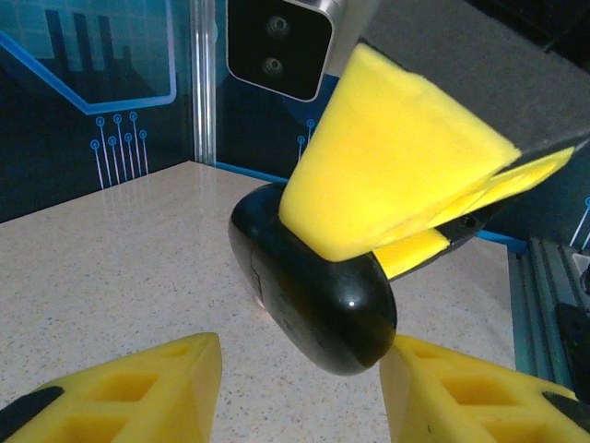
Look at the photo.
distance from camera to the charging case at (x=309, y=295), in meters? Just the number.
0.064

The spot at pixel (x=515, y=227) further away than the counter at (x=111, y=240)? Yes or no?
Yes.

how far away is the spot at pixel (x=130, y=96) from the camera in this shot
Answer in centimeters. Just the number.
68.9

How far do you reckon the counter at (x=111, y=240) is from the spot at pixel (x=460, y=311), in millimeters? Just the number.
487

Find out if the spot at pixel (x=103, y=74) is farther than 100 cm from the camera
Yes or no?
No.

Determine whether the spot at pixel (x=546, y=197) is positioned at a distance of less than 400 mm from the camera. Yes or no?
No.

